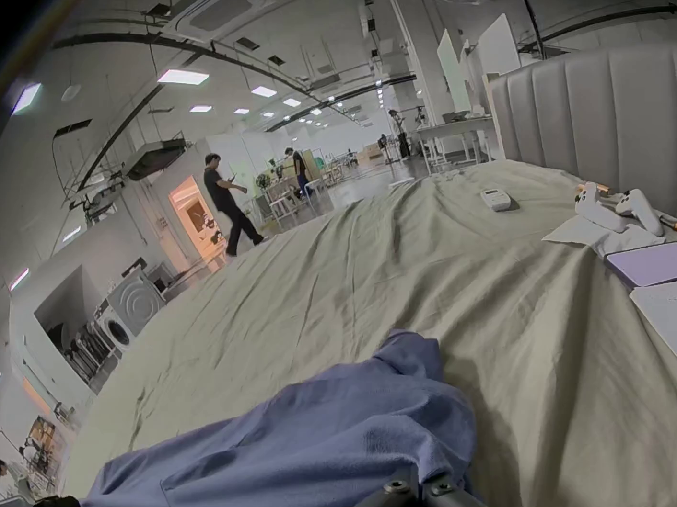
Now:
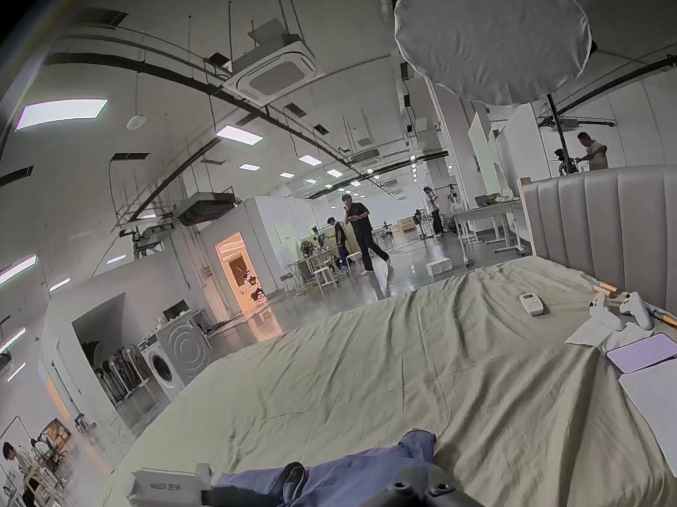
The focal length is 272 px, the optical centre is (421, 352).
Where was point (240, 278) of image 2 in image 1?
[199, 224]
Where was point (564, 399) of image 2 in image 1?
[544, 318]
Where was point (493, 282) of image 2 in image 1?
[450, 183]
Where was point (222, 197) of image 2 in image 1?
[171, 144]
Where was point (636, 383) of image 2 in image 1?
[656, 303]
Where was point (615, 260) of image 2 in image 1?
[607, 159]
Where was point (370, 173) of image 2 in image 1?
[331, 100]
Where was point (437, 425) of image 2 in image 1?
[335, 362]
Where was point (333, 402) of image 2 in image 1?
[231, 340]
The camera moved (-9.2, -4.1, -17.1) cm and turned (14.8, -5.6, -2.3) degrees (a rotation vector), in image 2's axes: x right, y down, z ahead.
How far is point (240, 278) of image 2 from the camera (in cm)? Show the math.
Same point in image 1: (199, 224)
Lens distortion: too large to triangulate
Depth ≈ 632.7 cm
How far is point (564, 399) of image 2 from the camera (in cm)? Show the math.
Same point in image 1: (544, 318)
Lens distortion: too large to triangulate
Depth ≈ 39.5 cm
